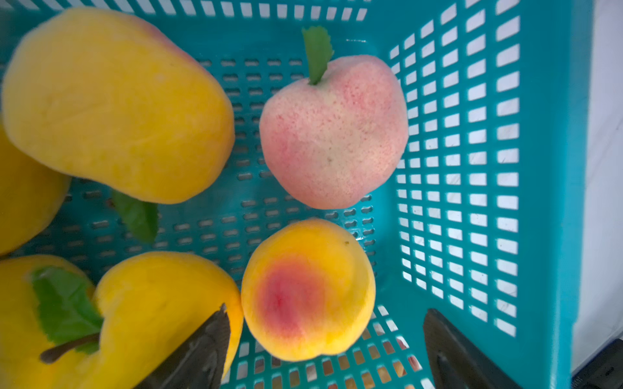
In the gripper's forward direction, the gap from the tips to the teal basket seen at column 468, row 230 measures 4 centimetres.
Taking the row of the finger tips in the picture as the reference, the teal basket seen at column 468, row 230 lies above it.
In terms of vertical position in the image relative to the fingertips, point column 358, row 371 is further down.
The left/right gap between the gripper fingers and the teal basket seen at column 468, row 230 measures 8 centimetres right.
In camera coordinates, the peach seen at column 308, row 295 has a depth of 10 centimetres.
